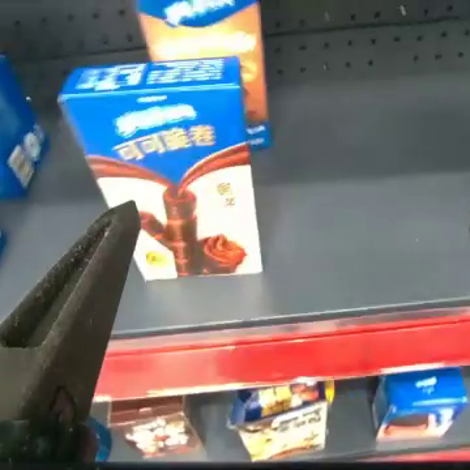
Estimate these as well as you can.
**Starting from the centre of the picture, which direction leads toward the chocolate-roll box at column 154, row 112, left or right?**
Left

**Were the chocolate-roll box at column 154, row 112 exchanged with an item placed at the very middle of the picture, in which direction, right or left, would the chocolate-roll box at column 154, row 112 be carried?**
Right

